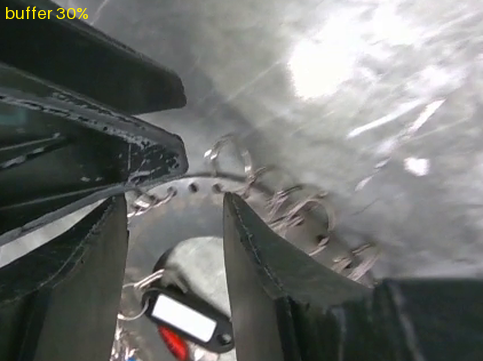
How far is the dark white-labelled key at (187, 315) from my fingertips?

8.7 centimetres away.

